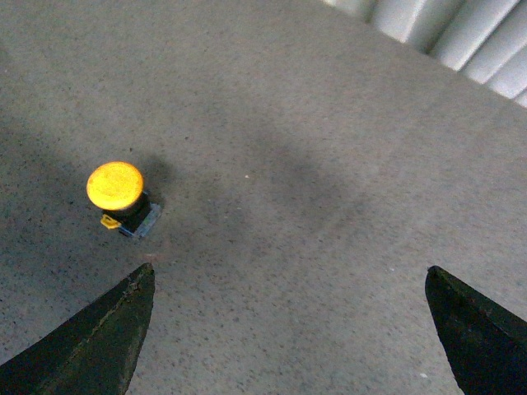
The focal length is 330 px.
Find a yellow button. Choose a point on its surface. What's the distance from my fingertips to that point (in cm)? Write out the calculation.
Where the fingertips would meet: pixel (289, 275), depth ≈ 10.0 cm
Yellow button: pixel (114, 187), depth ≈ 21.3 cm
Forward = object depth − fingertip depth = 21.3 − 10.0 = 11.3 cm
Right of the fingertips ≈ -10.6 cm
Down from the fingertips ≈ -3.2 cm
Straight-line distance = √(forward² + right² + down²) = √(11.3² + (-10.6)² + (-3.2)²) = 15.8 cm
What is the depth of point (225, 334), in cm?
24.8
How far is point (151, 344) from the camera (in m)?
0.24
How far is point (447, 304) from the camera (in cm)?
8.8
